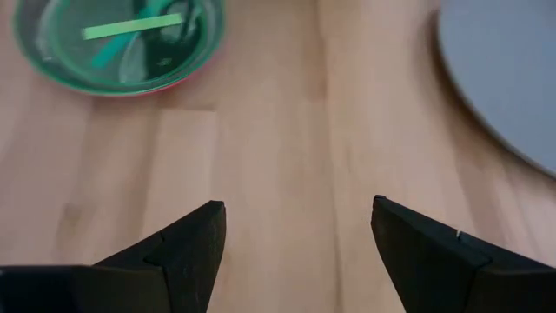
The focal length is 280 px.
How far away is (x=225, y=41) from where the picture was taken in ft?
0.808

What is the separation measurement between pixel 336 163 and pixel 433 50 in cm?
17.0

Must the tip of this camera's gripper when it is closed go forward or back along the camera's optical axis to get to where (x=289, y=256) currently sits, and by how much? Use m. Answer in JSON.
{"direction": "forward", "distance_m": 0.079}

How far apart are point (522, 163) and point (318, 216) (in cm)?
19.7

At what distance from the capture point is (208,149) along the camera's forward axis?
20.7 cm

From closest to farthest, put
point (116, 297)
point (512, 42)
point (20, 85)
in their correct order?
1. point (116, 297)
2. point (20, 85)
3. point (512, 42)

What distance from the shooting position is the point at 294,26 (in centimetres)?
26.5

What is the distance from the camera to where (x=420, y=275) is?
0.252 feet

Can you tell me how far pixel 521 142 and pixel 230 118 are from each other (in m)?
0.251

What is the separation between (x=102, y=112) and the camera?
0.672ft

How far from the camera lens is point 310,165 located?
215 mm

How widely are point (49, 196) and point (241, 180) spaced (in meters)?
0.123

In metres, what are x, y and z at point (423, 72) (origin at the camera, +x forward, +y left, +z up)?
(0.268, -0.141, 0.082)

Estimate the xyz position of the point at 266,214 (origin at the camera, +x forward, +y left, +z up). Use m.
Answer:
(0.196, 0.007, -0.039)

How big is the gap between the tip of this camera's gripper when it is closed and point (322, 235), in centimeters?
9.7

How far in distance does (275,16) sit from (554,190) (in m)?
0.291

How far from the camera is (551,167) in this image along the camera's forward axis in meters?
0.231

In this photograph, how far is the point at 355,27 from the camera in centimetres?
27.7

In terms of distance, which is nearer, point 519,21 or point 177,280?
point 177,280

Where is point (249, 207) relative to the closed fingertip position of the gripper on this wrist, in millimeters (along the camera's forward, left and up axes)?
(87, 29, -16)

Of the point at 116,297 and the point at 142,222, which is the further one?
the point at 142,222

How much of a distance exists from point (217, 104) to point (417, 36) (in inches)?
8.52

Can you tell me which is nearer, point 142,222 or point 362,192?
point 142,222

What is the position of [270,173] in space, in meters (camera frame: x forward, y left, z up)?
(0.207, 0.004, -0.011)

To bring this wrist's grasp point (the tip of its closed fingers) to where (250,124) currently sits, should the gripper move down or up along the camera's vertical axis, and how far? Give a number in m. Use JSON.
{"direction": "up", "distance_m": 0.044}

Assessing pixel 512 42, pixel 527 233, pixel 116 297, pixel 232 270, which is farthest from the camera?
pixel 512 42

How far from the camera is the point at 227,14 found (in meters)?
0.259
